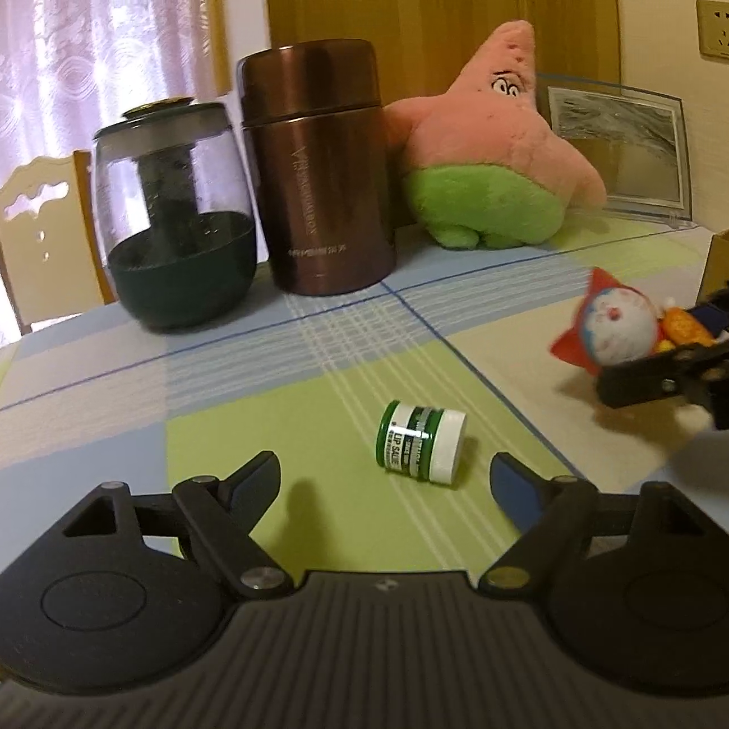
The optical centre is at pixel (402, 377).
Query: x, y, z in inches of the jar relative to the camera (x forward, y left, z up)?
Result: [6.3, -0.5, -1.3]
